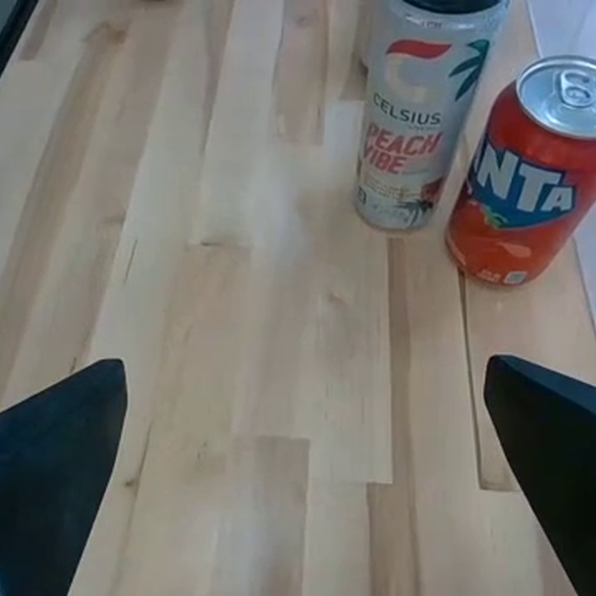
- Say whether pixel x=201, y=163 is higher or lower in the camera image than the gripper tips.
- Higher
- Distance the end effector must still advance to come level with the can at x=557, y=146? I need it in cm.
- 14 centimetres
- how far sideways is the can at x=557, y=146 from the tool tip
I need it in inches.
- Right 5 inches
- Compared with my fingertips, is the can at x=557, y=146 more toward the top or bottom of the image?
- Top
